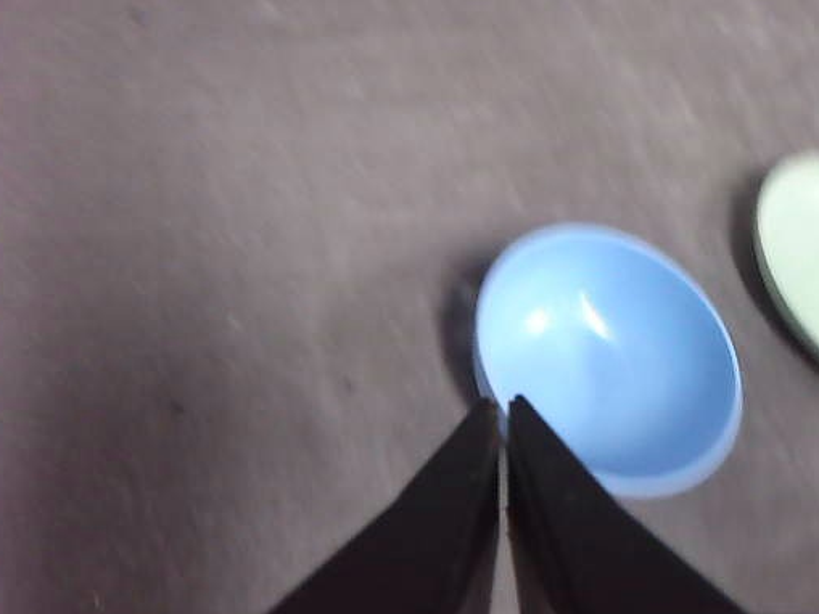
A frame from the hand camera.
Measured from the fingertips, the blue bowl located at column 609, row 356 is 28 centimeters away.
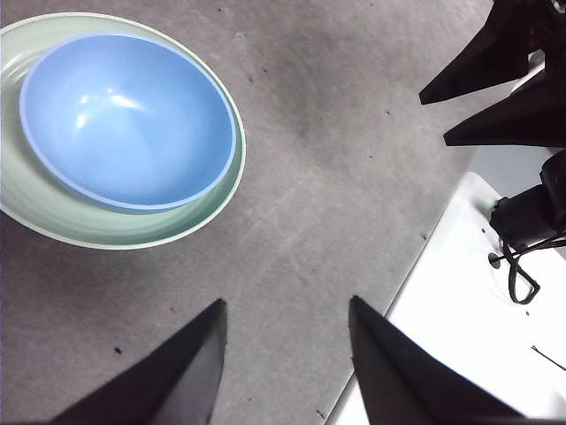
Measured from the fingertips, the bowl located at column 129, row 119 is 23 centimeters away.
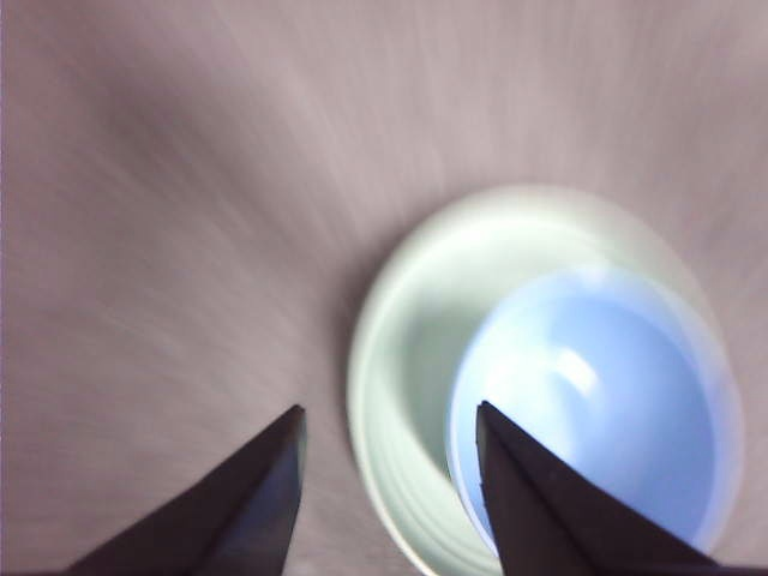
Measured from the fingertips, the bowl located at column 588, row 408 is 20 centimeters away.
